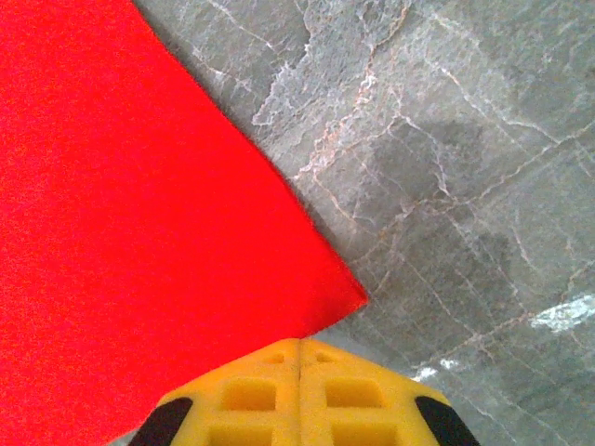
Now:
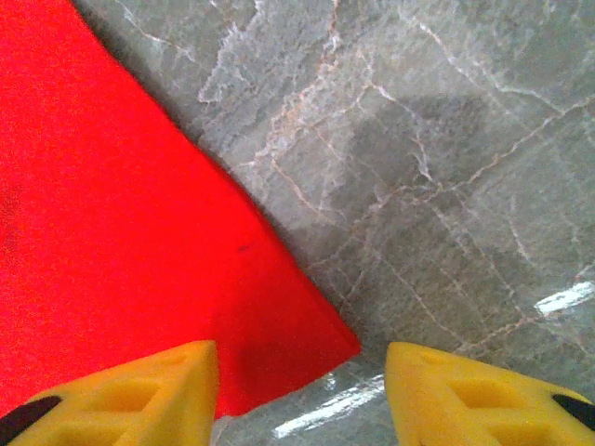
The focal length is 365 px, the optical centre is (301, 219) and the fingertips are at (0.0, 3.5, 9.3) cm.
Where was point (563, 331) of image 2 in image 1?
[560, 325]
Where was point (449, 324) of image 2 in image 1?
[462, 318]
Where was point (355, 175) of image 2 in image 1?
[384, 189]
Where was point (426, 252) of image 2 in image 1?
[443, 255]
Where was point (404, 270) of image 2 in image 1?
[424, 271]
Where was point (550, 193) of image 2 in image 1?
[548, 208]
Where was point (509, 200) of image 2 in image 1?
[514, 213]
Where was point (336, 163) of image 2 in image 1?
[368, 178]
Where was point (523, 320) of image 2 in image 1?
[526, 315]
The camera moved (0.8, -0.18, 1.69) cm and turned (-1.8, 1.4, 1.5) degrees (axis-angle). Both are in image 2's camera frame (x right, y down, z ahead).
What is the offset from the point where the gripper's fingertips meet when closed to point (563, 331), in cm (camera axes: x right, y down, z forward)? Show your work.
Match in image 1: (560, 325)
Lens distortion: small
With the camera's turn undone = (560, 325) rotated by (1.8, -1.4, -1.5) degrees = (547, 305)
Disparity in y = 305 − 331 = -26 px
Pixels from centre = 305 − 219 = 86 px
Depth = (focal length × move down − pixels from centre × move ahead) / disparity = (365 × (-0.18) − 86 × 1.69) / (-26) = (-65.7 − 145.34) / (-26) = -211.04 / (-26) = 8.1 cm
Right of the camera = (x − centre x) × depth / focal length = (563 − 301) × 8.1 / 365 = 5.8 cm
Down from the camera = (y − centre y) × depth / focal length = (331 − 219) × 8.1 / 365 = 2.5 cm
Offset = (right, down, depth) − fingertips = (5.8, 2.5, 8.1) − (0.0, 3.5, 9.3) = (5.8, -1.0, -1.2) cm
Between the fingers? no
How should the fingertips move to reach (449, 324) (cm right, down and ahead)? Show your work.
Match in image 1: (462, 318)
Lens distortion: small
With the camera's turn undone = (462, 318) rotated by (1.8, -1.4, -1.5) degrees = (453, 301)
Disparity in y = 301 − 324 = -23 px
Pixels from centre = 301 − 219 = 82 px
Depth = (focal length × move down − pixels from centre × move ahead) / disparity = (365 × (-0.18) − 82 × 1.69) / (-23) = (-65.7 − 138.58) / (-23) = -204.28 / (-23) = 8.9 cm
Right of the camera = (x − centre x) × depth / focal length = (449 − 301) × 8.9 / 365 = 3.6 cm
Down from the camera = (y − centre y) × depth / focal length = (324 − 219) × 8.9 / 365 = 2.6 cm
Offset = (right, down, depth) − fingertips = (3.6, 2.6, 8.9) − (0.0, 3.5, 9.3) = (3.6, -0.9, -0.4) cm
Between the fingers? maybe
